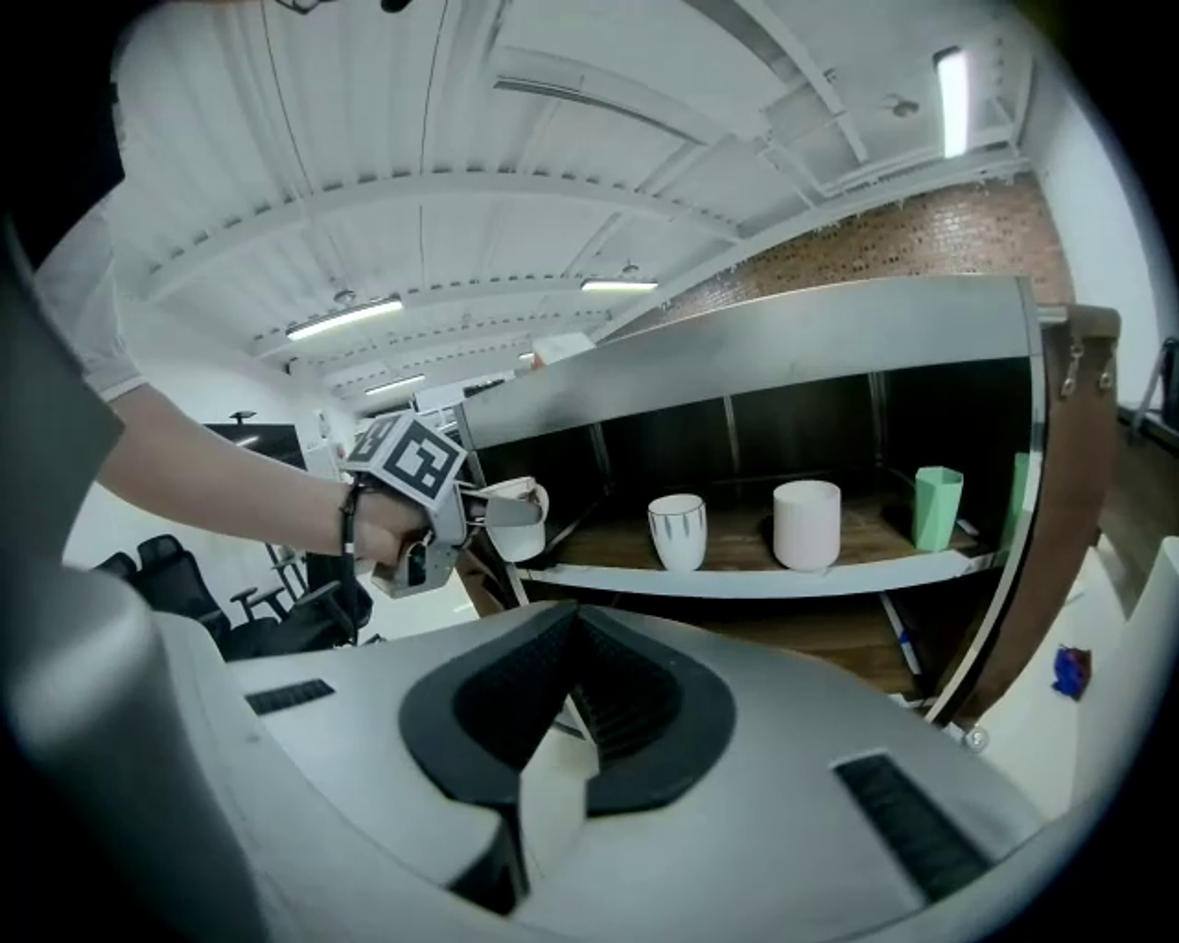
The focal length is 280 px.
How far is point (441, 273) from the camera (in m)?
2.45
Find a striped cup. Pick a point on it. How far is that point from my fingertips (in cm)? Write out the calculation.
Where the fingertips would meet: pixel (569, 600), depth ≈ 10.7 cm
Striped cup: pixel (677, 529), depth ≈ 33.9 cm
Ahead = object depth - fingertip depth = 33.9 - 10.7 = 23.2 cm
Right of the fingertips ≈ 12.2 cm
Down from the fingertips ≈ 2.3 cm
Total distance = √(ahead² + right² + down²) = √(23.2² + 12.2² + 2.3²) = 26.3 cm
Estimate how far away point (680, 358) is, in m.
0.24
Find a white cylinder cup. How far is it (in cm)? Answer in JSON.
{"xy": [807, 525], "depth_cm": 26.9}
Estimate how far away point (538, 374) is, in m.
0.32
